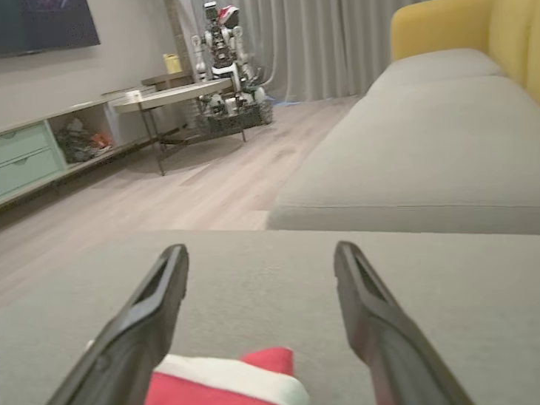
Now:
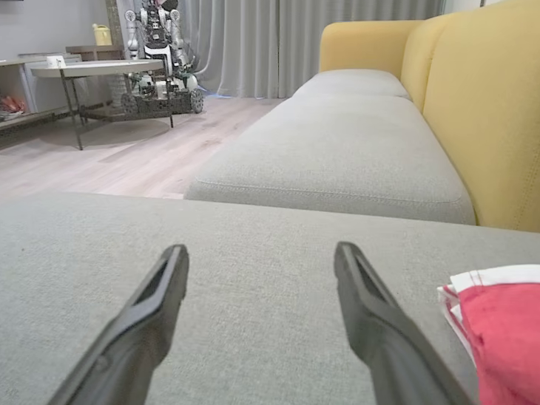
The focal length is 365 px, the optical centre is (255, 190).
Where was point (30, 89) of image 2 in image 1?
[114, 124]
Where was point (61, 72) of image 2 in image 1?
[139, 105]
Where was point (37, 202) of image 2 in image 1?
[123, 244]
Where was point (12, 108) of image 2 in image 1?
[101, 144]
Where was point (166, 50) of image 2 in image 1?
[233, 67]
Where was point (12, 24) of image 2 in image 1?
[93, 67]
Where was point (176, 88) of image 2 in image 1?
[245, 102]
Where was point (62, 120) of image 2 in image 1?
[144, 149]
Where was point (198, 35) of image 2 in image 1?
[262, 47]
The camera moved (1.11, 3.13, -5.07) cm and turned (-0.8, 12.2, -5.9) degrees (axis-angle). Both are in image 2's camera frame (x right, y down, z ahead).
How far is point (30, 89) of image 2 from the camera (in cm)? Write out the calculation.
In image 1: (114, 124)
Lens distortion: small
Without the rotation = (114, 124) rotated by (0.8, -12.2, 5.9) degrees = (24, 91)
Shift in x = 24 − 30 = -6 px, too small to triangulate
Estimated depth ≈ 218.9 cm
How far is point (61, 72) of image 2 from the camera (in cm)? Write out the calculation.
In image 1: (139, 105)
Lens distortion: small
Without the rotation = (139, 105) rotated by (0.8, -12.2, 5.9) degrees = (56, 74)
Shift in x = 56 − 61 = -5 px, too small to triangulate
Estimated depth ≈ 192.8 cm
